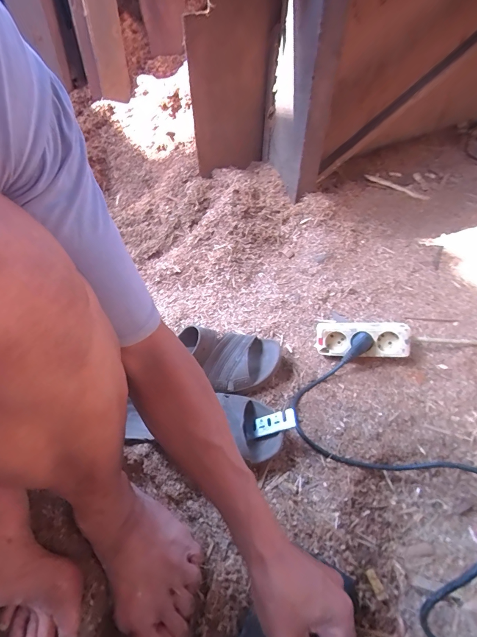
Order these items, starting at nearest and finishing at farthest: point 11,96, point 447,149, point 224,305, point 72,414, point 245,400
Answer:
point 11,96, point 72,414, point 245,400, point 224,305, point 447,149

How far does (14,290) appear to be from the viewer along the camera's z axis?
14.8cm

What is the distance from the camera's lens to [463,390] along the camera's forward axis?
0.528m

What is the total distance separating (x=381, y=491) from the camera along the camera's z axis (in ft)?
1.459

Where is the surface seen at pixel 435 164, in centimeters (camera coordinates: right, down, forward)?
(64.0, -50.1, 104.2)

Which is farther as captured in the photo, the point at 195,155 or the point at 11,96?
the point at 195,155

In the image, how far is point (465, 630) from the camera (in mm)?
344

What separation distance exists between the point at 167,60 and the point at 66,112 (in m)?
1.086

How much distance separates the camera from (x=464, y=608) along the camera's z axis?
1.141 feet

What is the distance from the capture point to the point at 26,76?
0.179m

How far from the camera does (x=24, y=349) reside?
15.5 centimetres

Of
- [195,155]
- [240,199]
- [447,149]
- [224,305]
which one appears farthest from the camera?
[447,149]

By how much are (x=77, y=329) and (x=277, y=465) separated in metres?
0.402

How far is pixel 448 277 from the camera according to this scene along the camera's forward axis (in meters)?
0.709

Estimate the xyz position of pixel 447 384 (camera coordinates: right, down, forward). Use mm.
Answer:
(357, 112, 547)

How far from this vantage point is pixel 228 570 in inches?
15.30

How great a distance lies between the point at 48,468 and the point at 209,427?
141 millimetres

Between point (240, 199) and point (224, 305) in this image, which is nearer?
point (224, 305)

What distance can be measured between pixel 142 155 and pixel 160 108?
16.5 cm

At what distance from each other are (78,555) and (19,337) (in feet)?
1.315

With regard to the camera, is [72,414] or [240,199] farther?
[240,199]

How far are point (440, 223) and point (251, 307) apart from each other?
58.1cm

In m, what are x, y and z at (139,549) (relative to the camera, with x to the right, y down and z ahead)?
(-0.116, 0.271, 0.377)
